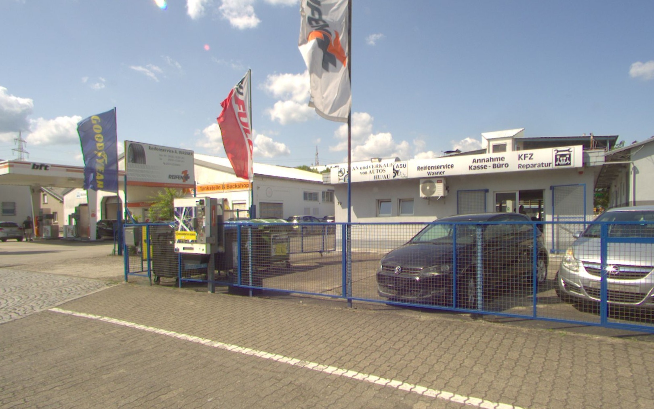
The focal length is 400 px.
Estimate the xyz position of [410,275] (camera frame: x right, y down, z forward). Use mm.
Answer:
(1202, 973, 5623)

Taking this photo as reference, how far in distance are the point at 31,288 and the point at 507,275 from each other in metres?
9.41

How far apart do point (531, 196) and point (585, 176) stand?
324 inches

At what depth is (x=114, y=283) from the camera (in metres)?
9.05

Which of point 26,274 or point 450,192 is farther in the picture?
point 450,192

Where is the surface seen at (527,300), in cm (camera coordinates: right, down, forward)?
(328, 151, 629)

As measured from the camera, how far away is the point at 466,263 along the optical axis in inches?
199

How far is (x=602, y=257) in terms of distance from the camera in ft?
16.7

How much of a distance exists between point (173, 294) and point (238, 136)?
6.09 meters

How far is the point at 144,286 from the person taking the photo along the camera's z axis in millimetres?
8550

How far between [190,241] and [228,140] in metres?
5.15

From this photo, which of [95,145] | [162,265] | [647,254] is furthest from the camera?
[95,145]

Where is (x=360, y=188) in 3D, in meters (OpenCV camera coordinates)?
(1.43, -0.62, 16.63)

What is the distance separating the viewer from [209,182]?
32.9m

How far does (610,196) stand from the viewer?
51.3 metres

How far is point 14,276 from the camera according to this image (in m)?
10.5

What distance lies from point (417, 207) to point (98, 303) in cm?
1119

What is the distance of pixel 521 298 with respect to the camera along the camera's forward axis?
641 centimetres

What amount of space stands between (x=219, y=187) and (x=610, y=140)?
67735mm

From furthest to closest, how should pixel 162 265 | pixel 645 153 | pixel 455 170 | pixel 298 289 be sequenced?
pixel 645 153, pixel 455 170, pixel 162 265, pixel 298 289

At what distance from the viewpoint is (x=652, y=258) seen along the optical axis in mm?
4775

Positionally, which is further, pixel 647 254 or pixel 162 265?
pixel 162 265
